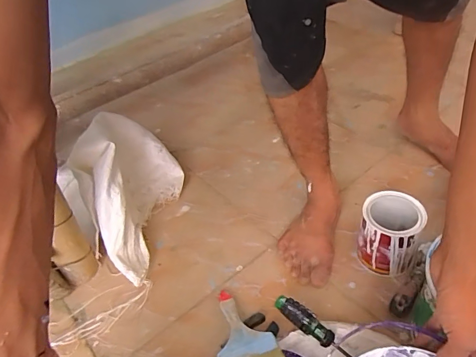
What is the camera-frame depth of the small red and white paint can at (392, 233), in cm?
72.2
